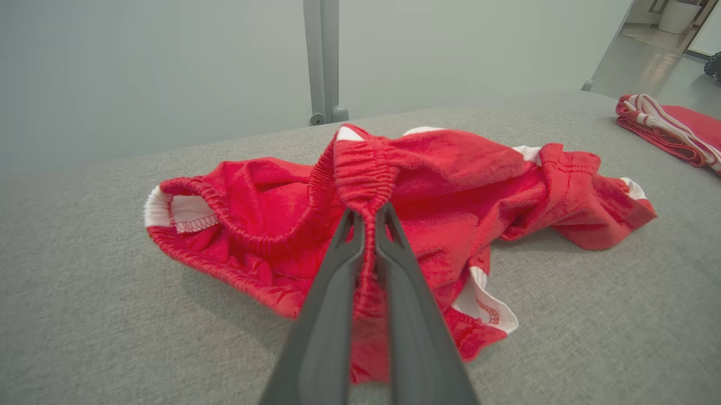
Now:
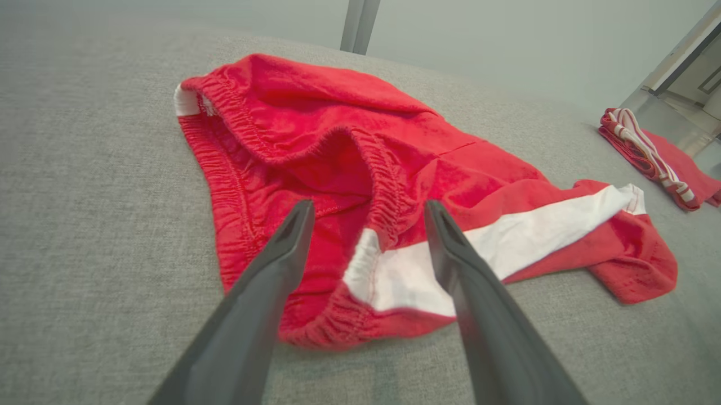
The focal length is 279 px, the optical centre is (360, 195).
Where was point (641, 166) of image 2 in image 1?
[682, 154]
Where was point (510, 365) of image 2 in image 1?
on the gripper
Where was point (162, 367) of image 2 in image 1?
out of view
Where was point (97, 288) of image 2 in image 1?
out of view
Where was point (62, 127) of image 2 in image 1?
out of view
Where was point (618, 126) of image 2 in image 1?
[641, 114]
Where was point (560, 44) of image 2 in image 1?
[526, 29]
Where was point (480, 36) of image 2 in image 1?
[447, 49]
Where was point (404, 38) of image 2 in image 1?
[373, 76]
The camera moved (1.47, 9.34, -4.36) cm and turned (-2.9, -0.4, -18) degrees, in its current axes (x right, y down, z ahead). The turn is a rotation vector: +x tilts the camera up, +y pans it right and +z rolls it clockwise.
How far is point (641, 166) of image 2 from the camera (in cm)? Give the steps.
In image 1: (682, 154)
Lens distortion: too large to triangulate
Depth by eye ≈ 35.0 cm
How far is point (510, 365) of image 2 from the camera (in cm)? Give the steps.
In image 1: it moves with the camera, so can't triangulate
Depth by eye ≈ 5.6 cm
